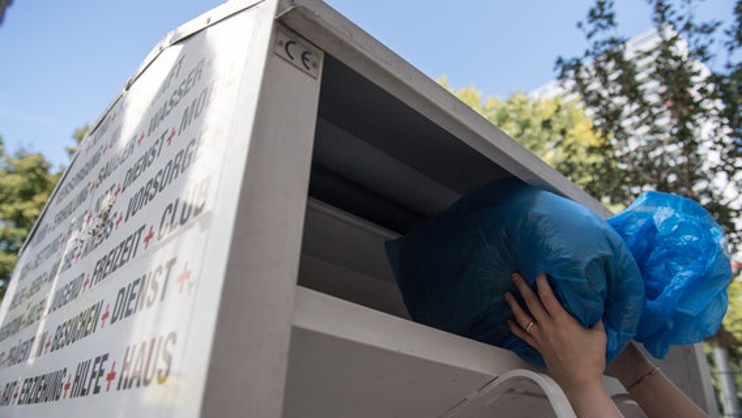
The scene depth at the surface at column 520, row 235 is 106.7 centimetres.
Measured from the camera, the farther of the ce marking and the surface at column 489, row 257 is the surface at column 489, row 257.
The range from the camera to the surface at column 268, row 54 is 86.6 centimetres.
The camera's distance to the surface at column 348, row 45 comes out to 95.7 centimetres.
